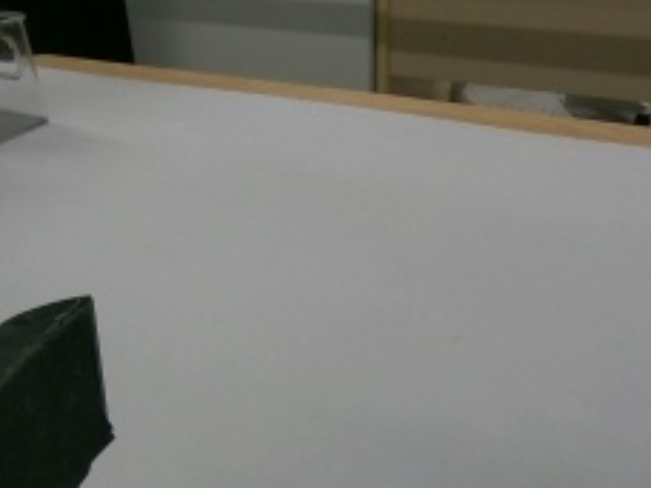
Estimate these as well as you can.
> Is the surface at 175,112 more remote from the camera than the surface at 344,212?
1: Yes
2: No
1
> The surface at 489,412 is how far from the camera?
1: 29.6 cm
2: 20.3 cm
2
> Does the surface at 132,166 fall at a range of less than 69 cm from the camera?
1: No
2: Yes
2
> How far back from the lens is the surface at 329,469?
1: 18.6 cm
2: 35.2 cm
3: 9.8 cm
1
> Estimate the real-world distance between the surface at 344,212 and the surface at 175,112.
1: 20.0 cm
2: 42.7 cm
1
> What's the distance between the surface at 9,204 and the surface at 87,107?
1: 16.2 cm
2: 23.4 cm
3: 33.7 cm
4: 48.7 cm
1
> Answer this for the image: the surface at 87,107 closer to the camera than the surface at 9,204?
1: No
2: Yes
1
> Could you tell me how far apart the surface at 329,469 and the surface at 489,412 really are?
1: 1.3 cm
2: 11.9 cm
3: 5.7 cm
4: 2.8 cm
3
